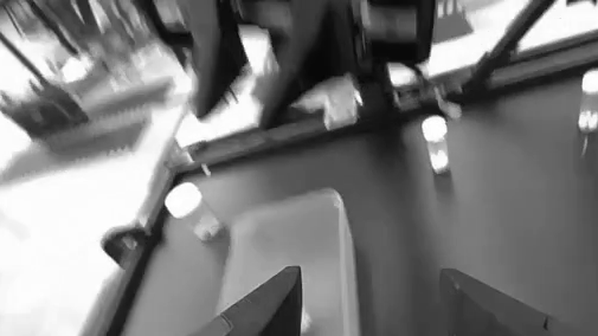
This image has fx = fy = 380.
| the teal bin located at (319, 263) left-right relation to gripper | Left |
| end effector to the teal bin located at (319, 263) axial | 0.30 m |
